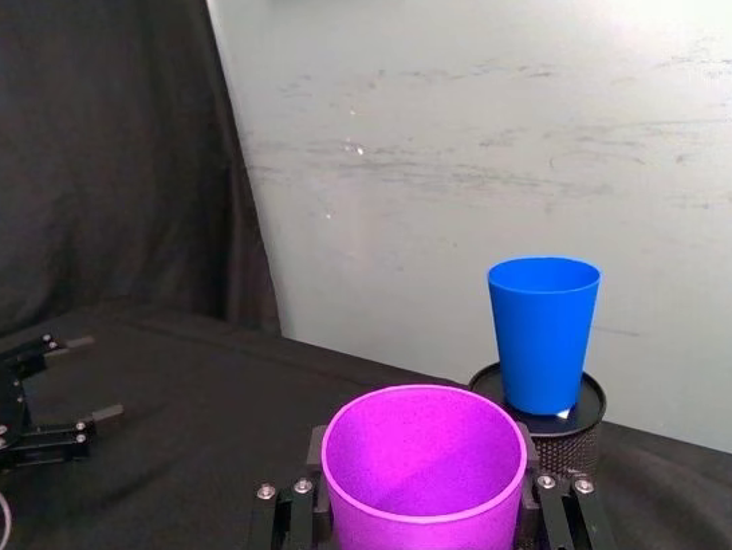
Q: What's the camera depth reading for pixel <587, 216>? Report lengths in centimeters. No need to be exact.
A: Around 66 cm
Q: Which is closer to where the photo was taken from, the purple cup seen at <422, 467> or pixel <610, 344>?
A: The purple cup seen at <422, 467>
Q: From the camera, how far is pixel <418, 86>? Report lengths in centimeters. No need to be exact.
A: Around 74 cm
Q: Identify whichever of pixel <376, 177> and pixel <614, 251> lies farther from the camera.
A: Pixel <376, 177>
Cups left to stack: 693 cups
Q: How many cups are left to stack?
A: There are 693 cups left to stack.
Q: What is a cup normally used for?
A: A cup is normally used for holding drinks.
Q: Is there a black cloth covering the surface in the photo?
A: Yes, there is.
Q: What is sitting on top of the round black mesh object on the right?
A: It is a cup.
